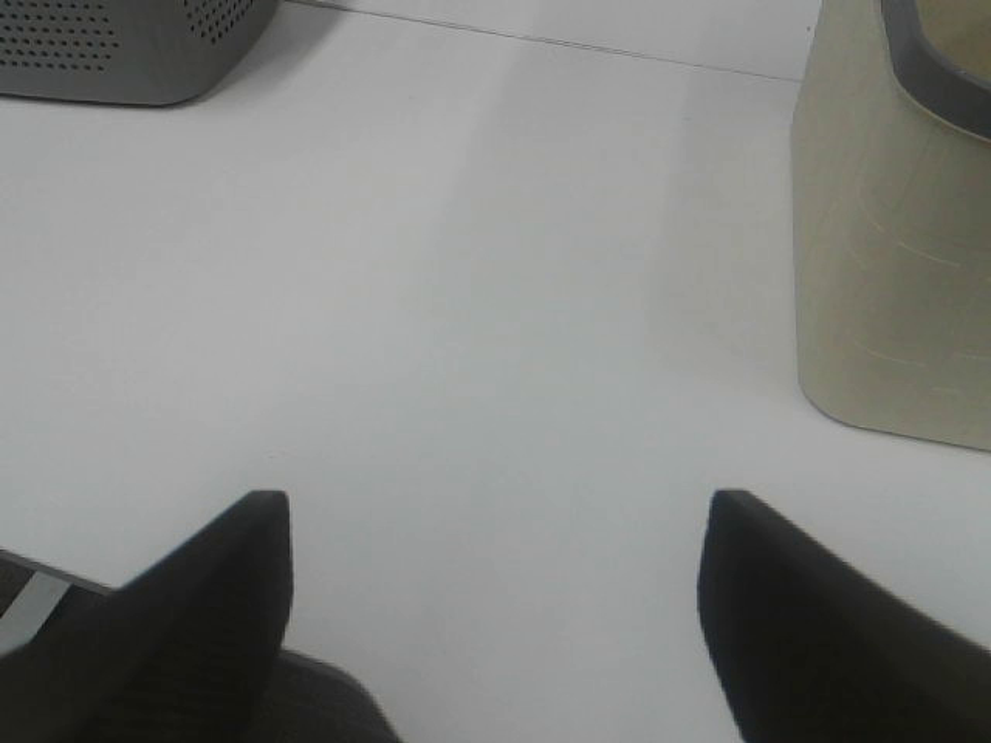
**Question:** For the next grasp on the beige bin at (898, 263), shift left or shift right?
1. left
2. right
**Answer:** 2

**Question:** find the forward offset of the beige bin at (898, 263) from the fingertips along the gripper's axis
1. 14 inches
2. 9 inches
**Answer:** 2

